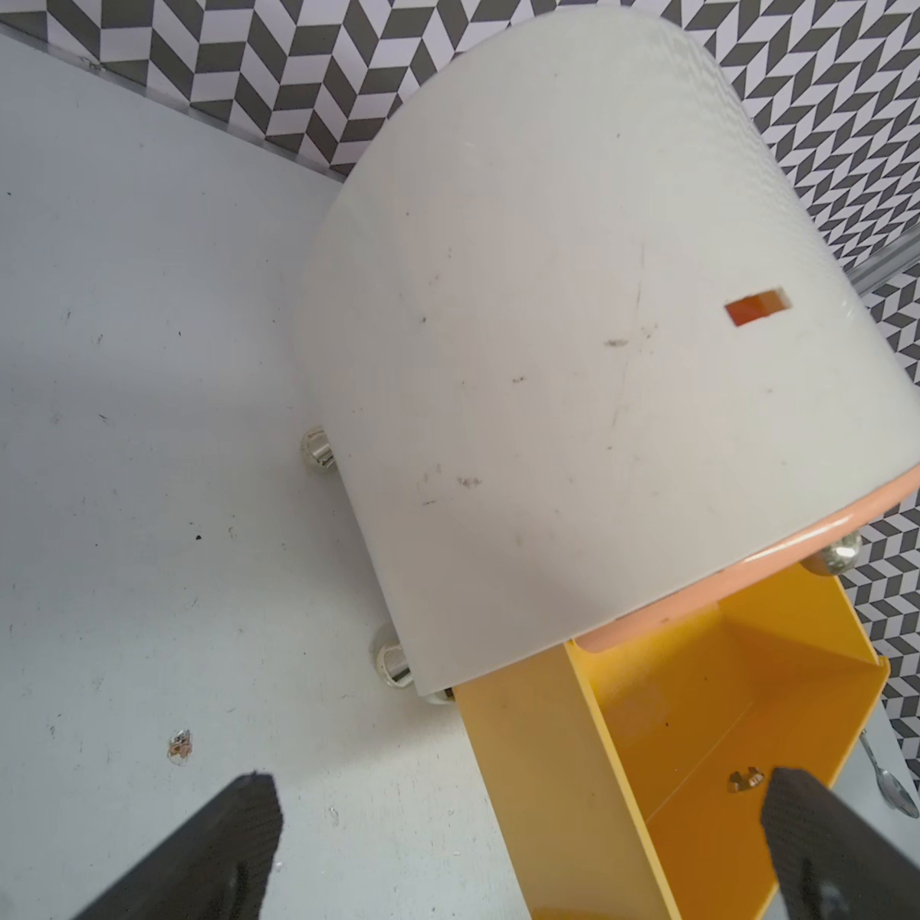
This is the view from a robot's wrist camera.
> Approach-axis distance from fingertips to the yellow drawer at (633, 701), please. Report lengths in inches. Reply in plain English.
I'd say 5.1 in.
> Relative to my fingertips, how far to the side is the yellow drawer in inches? Reply in plain English.
Something like 3.1 in right.
